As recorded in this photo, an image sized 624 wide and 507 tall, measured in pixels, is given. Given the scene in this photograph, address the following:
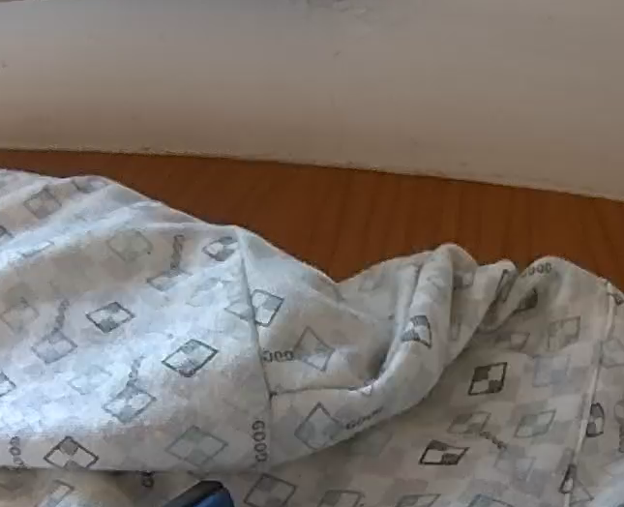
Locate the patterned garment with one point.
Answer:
[57,351]

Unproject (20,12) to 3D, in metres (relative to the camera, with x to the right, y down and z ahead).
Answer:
(-0.155, -0.127, 0.348)

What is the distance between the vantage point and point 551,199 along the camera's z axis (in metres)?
0.306

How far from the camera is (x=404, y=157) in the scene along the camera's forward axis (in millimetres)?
328

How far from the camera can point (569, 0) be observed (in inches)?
10.97

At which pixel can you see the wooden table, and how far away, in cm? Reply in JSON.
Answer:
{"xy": [521, 206], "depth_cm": 30.1}

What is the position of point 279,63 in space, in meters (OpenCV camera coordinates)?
(-0.016, -0.086, 0.326)

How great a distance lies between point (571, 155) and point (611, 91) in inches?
1.35

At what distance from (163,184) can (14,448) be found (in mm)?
180

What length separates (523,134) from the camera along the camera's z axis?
0.308m

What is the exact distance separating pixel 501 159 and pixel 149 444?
215mm

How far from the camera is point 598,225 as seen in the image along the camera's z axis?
0.941ft

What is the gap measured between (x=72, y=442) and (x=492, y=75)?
22.8 centimetres

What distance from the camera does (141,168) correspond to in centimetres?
33.9

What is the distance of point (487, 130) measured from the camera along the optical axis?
0.313 m

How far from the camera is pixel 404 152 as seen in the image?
12.86 inches
